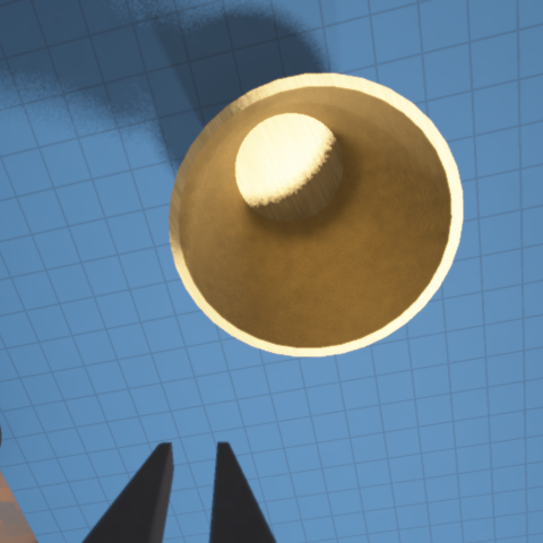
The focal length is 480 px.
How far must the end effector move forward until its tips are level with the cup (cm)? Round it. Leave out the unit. 17
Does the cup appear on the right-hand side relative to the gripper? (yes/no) Yes.
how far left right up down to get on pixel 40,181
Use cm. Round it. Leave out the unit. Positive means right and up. [-10, +2]
